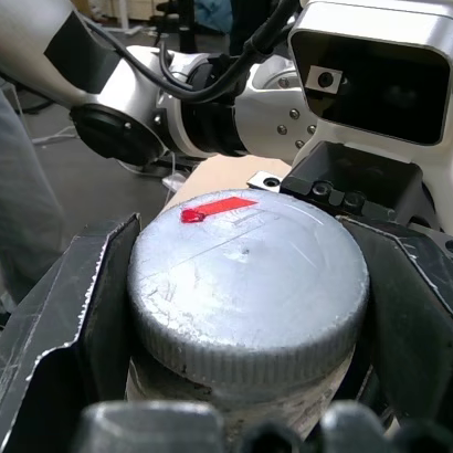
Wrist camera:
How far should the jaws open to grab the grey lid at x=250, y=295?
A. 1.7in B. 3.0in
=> A. 1.7in
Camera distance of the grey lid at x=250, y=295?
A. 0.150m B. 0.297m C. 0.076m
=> C. 0.076m
